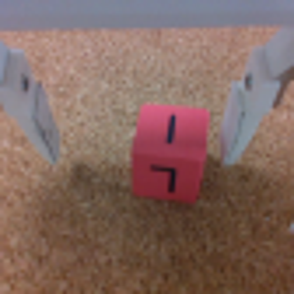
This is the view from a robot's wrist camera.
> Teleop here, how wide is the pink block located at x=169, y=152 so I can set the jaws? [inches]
Around 1.2 in
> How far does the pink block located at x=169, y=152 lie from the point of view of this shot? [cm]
Around 16.5 cm
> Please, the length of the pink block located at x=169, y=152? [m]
Around 0.048 m
